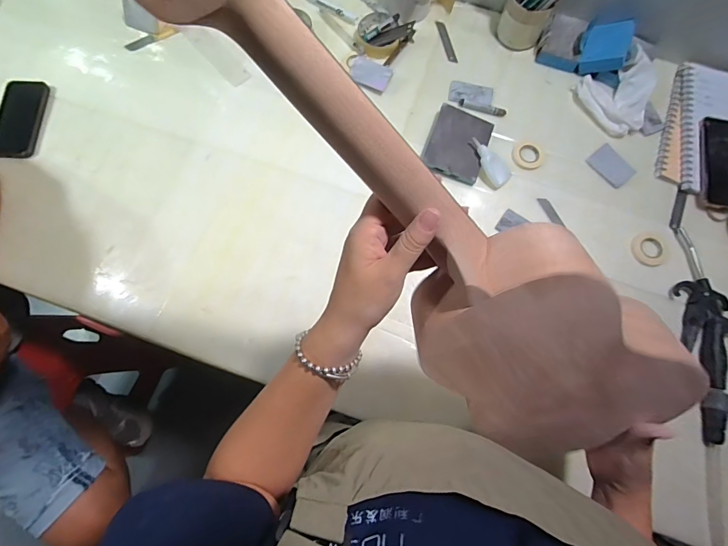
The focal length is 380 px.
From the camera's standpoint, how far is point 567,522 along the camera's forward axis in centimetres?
23.9

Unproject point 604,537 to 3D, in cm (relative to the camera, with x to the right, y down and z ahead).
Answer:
(15.7, 17.2, 24.7)

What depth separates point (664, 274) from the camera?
1.881 feet

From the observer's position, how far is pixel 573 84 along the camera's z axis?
0.672 m

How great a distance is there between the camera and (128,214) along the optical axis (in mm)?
616

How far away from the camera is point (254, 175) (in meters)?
0.619

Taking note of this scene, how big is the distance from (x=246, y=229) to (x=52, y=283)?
12.15 inches

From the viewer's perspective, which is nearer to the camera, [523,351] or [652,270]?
[523,351]

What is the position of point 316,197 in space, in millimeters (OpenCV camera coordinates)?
(-74, -117, 590)

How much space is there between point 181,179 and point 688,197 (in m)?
0.821

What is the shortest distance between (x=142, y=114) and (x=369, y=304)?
2.094ft

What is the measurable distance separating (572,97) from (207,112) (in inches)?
25.37

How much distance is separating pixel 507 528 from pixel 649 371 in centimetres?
18.7

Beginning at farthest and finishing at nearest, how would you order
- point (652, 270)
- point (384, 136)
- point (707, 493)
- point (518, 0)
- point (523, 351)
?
1. point (518, 0)
2. point (652, 270)
3. point (707, 493)
4. point (523, 351)
5. point (384, 136)

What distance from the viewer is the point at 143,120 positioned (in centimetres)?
66.8

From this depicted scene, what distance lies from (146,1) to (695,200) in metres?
0.752

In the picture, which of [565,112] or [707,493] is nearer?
[707,493]

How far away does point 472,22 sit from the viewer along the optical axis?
72.9cm

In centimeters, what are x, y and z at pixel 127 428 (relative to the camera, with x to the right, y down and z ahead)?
(-65.3, 43.0, 104.6)

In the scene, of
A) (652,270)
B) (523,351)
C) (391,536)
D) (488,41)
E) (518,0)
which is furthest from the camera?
(488,41)

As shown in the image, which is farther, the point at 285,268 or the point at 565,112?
the point at 565,112

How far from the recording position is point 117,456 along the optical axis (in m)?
0.812

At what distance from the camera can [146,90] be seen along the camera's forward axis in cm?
68.4
